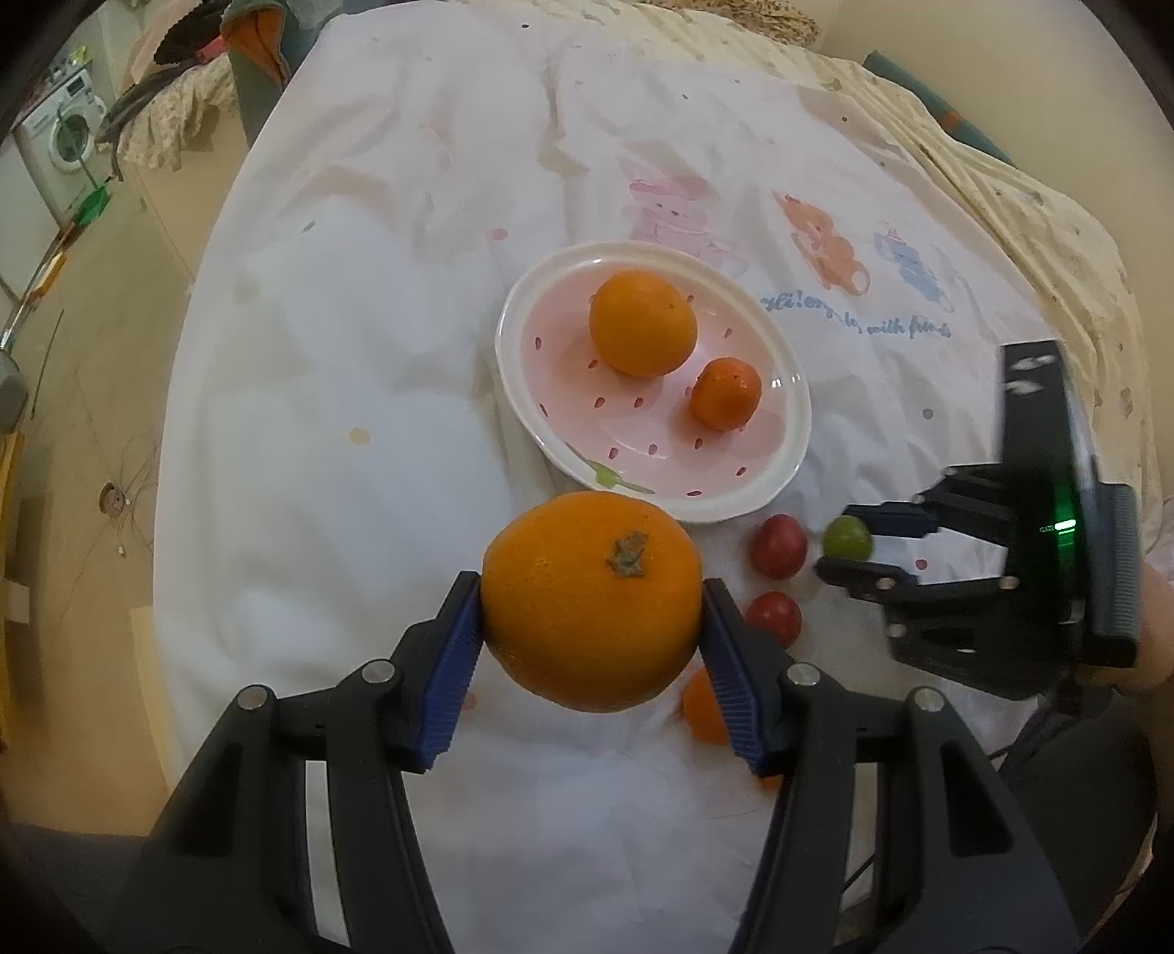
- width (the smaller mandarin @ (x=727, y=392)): 1.5 inches
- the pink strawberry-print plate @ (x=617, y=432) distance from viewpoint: 10.0 inches
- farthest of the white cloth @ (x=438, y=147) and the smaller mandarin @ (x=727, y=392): The white cloth
